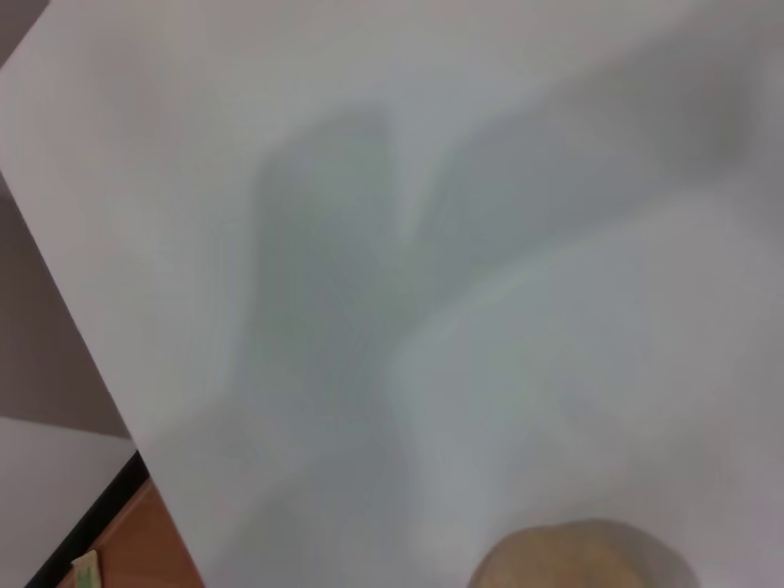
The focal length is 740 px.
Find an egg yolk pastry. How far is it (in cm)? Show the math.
Pixel: (582, 557)
Endpoints: (489, 553), (678, 553)
Apparent size = 678 - 489 = 189 px
Physical size ≈ 5.8 cm
Depth = focal length × physical size / apparent size = 740 × 5.8 / 189 = 22.7 cm
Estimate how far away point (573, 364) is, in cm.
25.6
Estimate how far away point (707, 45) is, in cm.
26.6
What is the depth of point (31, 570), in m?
1.37
